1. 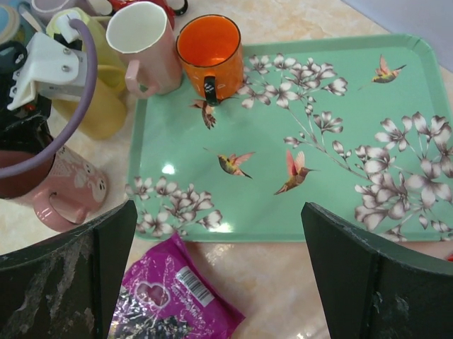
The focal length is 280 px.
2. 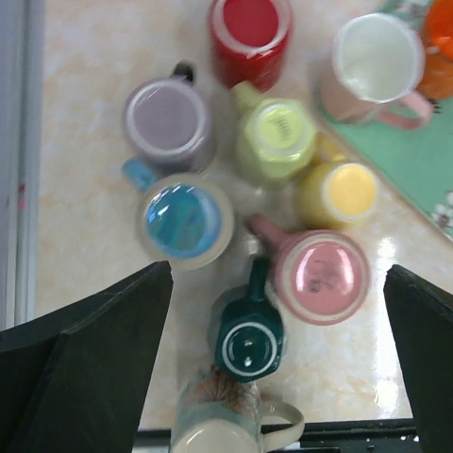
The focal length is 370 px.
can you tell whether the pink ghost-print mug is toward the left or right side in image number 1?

left

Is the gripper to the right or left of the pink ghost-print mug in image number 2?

left

